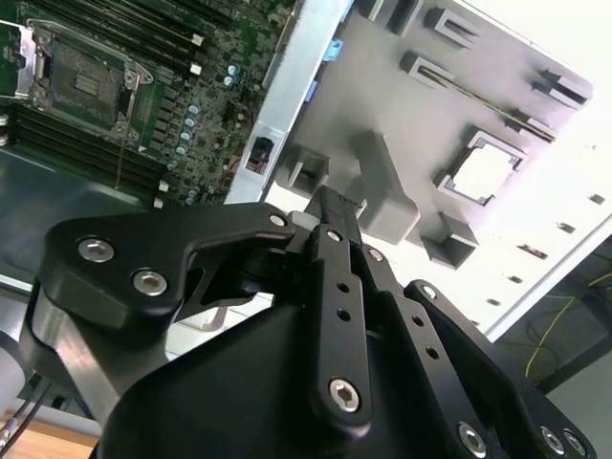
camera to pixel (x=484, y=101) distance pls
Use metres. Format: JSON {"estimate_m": 0.329}
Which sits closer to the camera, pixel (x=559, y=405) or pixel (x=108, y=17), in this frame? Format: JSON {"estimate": "pixel (x=108, y=17)"}
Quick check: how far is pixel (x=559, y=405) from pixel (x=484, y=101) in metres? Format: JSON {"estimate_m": 1.966}
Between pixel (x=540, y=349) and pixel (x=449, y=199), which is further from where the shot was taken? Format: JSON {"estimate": "pixel (x=540, y=349)"}
